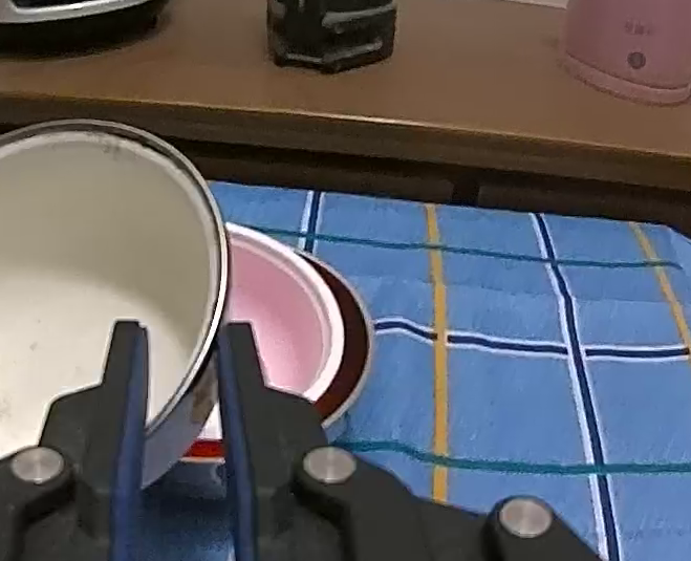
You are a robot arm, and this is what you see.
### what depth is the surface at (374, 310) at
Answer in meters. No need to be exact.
It's 0.34 m away.

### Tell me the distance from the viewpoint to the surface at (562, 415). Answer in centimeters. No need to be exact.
Maybe 30 cm.

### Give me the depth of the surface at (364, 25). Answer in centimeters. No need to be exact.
Depth: 48 cm.

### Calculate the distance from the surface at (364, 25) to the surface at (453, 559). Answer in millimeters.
Close to 468 mm.

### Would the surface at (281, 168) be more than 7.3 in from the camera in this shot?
yes

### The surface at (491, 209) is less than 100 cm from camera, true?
yes

